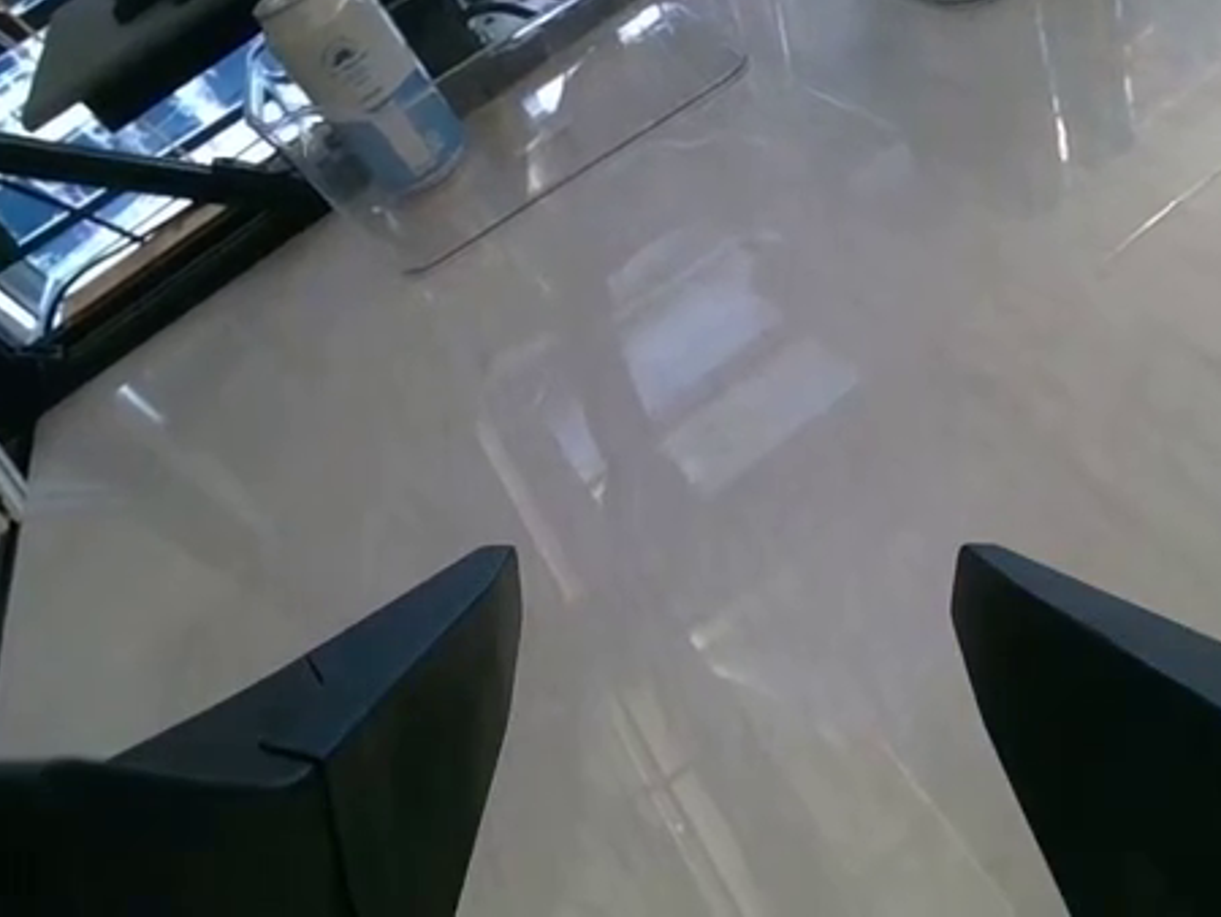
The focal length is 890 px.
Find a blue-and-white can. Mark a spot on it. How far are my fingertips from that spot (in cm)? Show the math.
Where the fingertips would meet: pixel (749, 581), depth ≈ 10.9 cm
Blue-and-white can: pixel (332, 33), depth ≈ 47.0 cm
Forward = object depth - fingertip depth = 47.0 - 10.9 = 36.1 cm
Right of the fingertips ≈ -18.9 cm
Down from the fingertips ≈ -23.2 cm
Straight-line distance = √(forward² + right² + down²) = √(36.1² + (-18.9)² + (-23.2)²) = 46.9 cm
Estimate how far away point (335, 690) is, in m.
0.068
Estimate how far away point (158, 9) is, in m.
0.543
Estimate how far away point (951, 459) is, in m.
0.272
